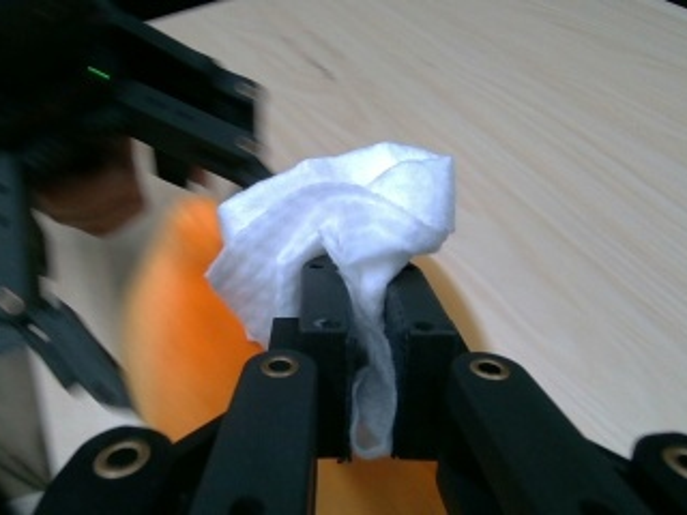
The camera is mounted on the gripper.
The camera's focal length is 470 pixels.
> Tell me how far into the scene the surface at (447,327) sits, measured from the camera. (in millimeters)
It's 76 millimeters away.
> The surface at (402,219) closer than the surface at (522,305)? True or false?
true
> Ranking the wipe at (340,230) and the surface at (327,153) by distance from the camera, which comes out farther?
The more distant is the surface at (327,153).
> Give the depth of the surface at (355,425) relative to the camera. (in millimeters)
It's 83 millimeters away.
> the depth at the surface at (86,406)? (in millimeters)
I'd estimate 214 millimeters.
